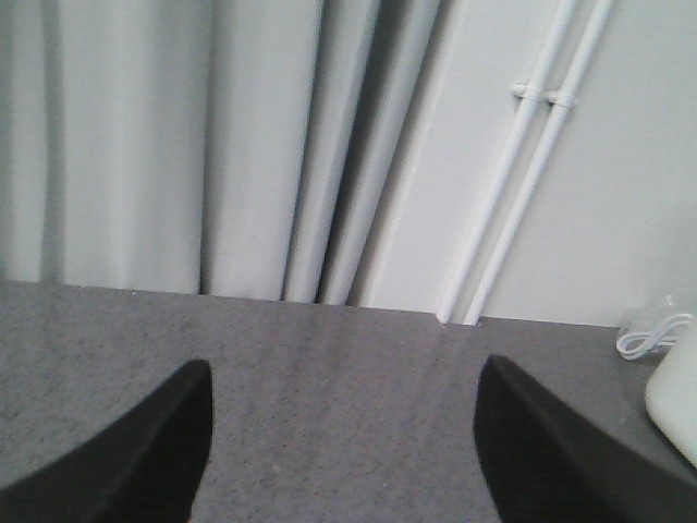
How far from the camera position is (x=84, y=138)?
1.988ft

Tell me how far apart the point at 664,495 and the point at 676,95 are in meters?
0.803

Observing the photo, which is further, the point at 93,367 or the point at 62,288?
the point at 62,288

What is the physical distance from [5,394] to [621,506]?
565mm

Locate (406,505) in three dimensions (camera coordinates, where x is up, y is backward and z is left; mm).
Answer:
(-240, -506, -51)

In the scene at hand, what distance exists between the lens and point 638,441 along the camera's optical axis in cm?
68.2

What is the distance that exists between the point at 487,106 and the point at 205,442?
63.3 centimetres

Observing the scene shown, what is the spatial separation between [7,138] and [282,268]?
1.130 feet

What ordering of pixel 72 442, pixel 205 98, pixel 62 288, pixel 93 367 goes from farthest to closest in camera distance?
pixel 62 288, pixel 205 98, pixel 93 367, pixel 72 442

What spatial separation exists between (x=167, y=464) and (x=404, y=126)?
2.084 ft

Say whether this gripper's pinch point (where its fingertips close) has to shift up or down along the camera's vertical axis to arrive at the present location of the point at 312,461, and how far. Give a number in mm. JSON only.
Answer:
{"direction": "down", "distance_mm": 173}

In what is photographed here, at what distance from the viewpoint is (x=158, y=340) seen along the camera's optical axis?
61.2 centimetres

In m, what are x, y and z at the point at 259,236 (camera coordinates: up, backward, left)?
(0.018, -0.697, 0.121)

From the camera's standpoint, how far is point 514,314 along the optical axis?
2.859ft

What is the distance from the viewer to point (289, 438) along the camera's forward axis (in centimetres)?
53.8

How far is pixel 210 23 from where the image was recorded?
57.8 cm

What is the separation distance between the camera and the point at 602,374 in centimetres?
80.1

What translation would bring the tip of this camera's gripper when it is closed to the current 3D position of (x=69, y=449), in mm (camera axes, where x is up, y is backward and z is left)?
(-140, -347, 245)

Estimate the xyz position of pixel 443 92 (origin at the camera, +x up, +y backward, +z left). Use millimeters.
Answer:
(190, -643, -110)

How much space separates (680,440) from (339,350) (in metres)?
0.435

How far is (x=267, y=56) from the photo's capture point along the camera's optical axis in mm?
594

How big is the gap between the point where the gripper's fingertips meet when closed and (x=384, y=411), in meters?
0.516

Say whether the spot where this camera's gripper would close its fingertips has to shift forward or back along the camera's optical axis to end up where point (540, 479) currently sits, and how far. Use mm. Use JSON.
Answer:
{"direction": "back", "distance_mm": 33}

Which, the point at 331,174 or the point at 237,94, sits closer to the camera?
the point at 237,94

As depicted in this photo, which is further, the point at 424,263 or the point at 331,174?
the point at 424,263

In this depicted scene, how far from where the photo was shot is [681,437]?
0.661 metres

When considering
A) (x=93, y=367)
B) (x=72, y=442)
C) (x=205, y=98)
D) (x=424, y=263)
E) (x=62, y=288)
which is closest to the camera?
(x=72, y=442)
